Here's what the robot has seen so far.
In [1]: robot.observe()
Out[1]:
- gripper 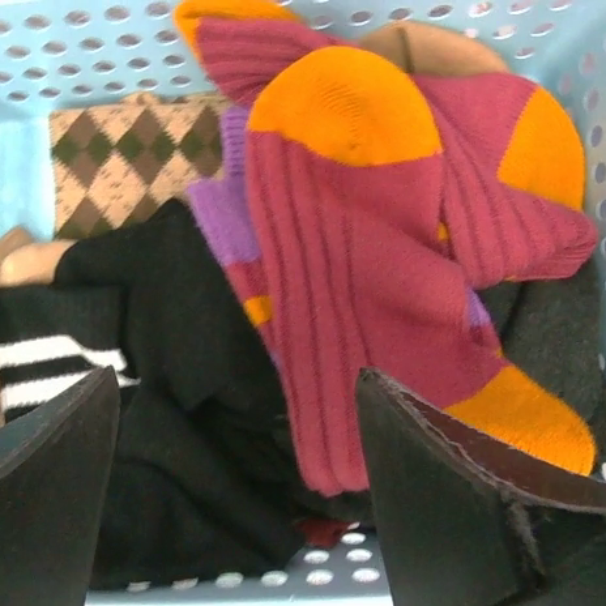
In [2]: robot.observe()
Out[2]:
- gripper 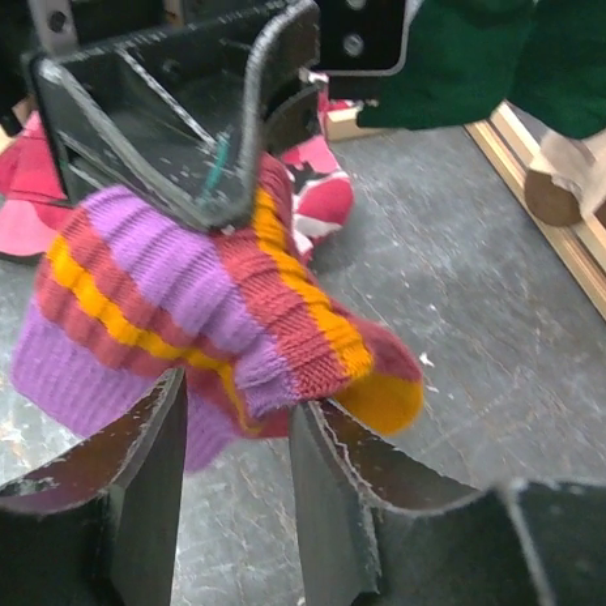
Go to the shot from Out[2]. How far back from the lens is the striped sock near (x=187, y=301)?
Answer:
13.0 centimetres
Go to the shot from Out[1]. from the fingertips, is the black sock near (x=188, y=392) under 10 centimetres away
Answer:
yep
